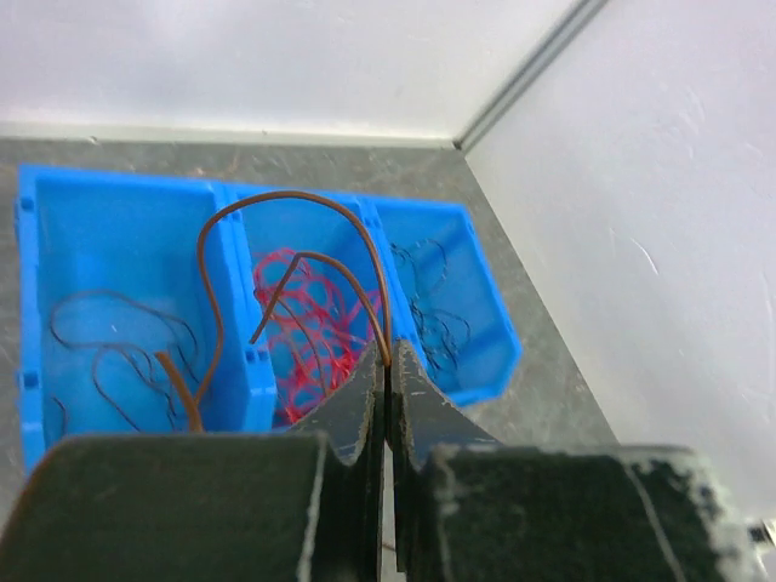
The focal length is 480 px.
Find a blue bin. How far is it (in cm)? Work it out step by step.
Position in the image: (451, 309)
Opposite edges: (402, 201), (482, 399)
Span in the image = sqrt((482 - 402)^2 + (399 - 201)^2) = 214 px
True span ≈ 24.8 cm
Depth = focal length * true span / span in the image = 480 * 24.8 / 214 = 55.6 cm
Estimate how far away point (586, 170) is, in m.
0.741
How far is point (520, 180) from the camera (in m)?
0.834
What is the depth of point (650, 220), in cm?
68.0
